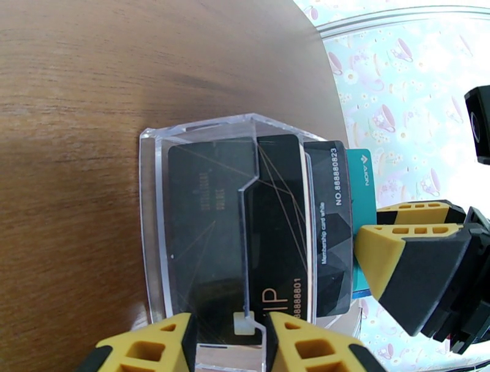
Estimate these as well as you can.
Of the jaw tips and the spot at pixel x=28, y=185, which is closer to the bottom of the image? the jaw tips
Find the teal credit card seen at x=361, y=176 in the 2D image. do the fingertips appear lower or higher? lower
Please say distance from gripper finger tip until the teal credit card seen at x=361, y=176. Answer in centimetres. 9.9
